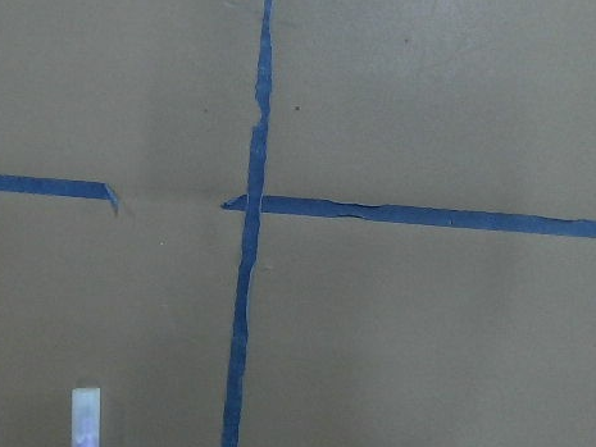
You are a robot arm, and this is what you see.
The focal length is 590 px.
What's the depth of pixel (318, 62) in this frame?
35.0cm, roughly.
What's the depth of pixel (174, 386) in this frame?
34.6cm, roughly.
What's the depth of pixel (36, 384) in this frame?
35.3cm, roughly.
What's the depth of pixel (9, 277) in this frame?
35.8cm, roughly.
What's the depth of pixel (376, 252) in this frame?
34.2cm, roughly.
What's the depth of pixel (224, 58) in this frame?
35.5cm, roughly.
